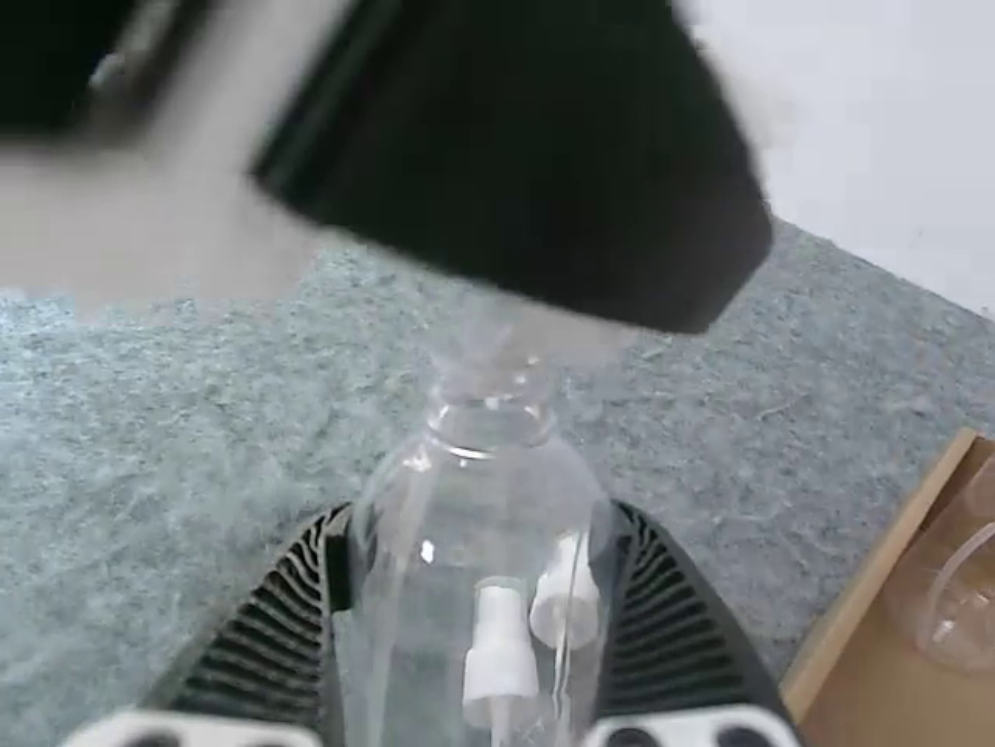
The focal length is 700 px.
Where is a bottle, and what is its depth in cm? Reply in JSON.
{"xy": [482, 537], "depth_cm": 12.9}
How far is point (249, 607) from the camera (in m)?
0.089
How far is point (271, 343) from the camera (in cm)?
31.7
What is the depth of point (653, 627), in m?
0.090
